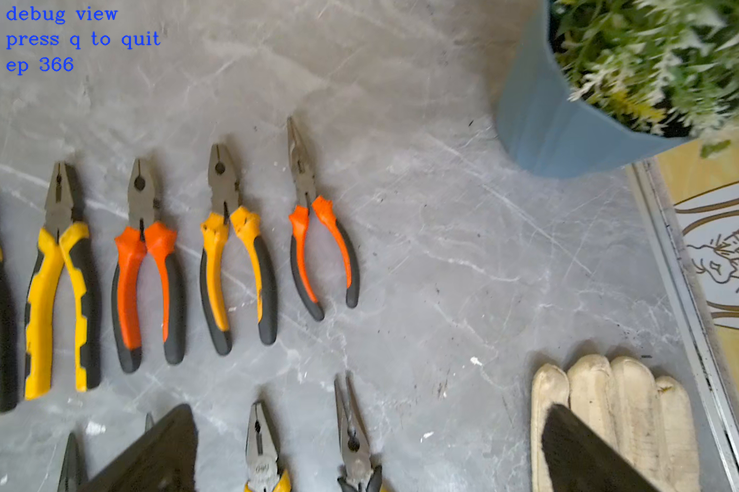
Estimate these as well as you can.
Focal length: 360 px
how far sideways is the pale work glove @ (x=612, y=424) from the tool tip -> Right: 0.200 m.
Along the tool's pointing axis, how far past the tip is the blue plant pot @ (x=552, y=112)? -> 0.184 m.
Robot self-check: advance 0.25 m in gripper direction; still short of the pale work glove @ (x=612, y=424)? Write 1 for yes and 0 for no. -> 0
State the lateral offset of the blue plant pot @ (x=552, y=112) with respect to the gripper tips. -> Right: 0.126 m.
